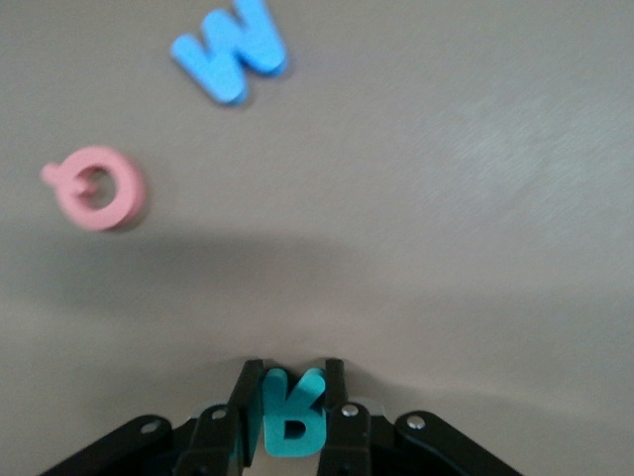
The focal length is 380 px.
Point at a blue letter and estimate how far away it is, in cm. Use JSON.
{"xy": [254, 42], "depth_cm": 14.4}
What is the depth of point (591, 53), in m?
0.14
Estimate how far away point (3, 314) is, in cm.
16.7
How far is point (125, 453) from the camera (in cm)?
9.7
